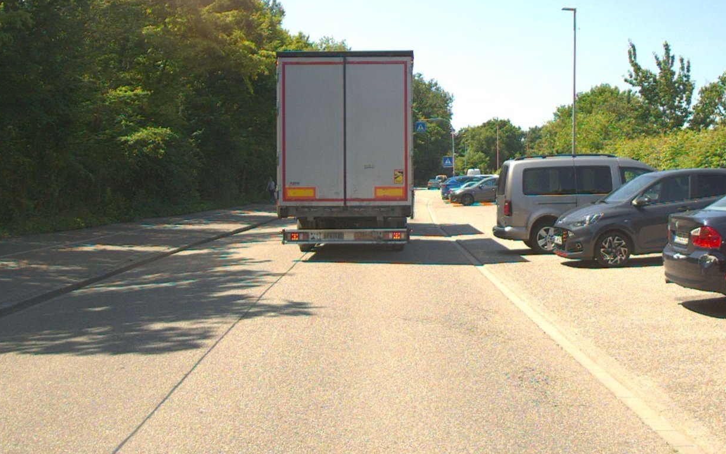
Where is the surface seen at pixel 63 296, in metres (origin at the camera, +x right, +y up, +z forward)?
(-4.25, -0.94, 13.74)

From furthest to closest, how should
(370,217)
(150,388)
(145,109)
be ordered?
(145,109) → (370,217) → (150,388)

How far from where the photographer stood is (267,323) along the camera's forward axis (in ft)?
33.3

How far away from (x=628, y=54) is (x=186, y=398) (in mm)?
37850

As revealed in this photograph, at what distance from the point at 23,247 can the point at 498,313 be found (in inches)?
515

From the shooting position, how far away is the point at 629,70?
41118mm

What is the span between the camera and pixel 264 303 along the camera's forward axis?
1172 cm

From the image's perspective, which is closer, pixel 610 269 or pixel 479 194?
pixel 610 269

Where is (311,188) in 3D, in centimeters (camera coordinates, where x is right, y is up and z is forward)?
(-93, 67, 1734)

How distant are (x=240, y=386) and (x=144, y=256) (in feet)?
43.0

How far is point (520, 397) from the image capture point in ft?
22.3

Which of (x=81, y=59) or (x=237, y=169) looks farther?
(x=237, y=169)

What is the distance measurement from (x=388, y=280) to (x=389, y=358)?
6127mm

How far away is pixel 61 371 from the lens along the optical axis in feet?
25.9

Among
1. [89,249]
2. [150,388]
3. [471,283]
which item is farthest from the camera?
[89,249]

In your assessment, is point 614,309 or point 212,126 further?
point 212,126

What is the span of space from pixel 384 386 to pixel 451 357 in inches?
52.3

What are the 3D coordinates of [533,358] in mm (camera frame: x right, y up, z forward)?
(1492, -1090, 8365)

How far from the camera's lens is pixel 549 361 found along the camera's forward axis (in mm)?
8222

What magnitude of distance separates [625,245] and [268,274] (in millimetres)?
5812

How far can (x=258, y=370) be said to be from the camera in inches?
303

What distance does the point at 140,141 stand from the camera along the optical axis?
1294 inches

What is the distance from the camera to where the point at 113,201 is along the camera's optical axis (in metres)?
33.3
